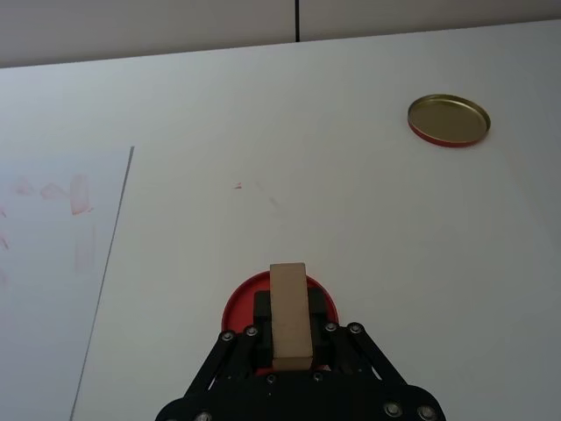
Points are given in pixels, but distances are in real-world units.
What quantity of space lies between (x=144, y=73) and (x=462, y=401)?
0.378 meters

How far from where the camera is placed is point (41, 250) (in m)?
0.240

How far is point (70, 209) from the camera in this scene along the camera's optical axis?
0.848ft

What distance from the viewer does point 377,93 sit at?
0.315 metres

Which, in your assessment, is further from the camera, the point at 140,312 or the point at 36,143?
the point at 36,143

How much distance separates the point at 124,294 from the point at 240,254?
78mm

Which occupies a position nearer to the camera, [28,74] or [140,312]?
[140,312]

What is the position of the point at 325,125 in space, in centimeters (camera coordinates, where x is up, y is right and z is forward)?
(7.3, 3.9, 29.5)

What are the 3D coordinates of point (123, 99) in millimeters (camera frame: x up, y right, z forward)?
(107, -151, 330)

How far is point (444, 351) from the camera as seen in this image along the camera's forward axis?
7.41 inches

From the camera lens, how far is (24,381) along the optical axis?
19.2 cm

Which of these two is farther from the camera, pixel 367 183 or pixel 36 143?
pixel 36 143

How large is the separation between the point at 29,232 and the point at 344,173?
0.776 ft

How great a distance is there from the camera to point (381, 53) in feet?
1.140

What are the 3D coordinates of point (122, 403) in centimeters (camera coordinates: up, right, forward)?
(-10.3, -8.5, 18.3)

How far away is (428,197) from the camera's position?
0.248 m

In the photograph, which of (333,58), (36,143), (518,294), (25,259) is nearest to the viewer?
(518,294)

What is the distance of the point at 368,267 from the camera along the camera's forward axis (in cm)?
22.0

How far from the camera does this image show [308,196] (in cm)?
25.6

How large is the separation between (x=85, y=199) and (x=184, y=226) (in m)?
0.085

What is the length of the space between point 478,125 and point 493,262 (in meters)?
0.125

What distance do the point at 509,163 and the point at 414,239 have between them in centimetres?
10.8

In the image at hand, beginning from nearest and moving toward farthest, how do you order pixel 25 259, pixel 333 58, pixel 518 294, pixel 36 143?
pixel 518 294, pixel 25 259, pixel 36 143, pixel 333 58
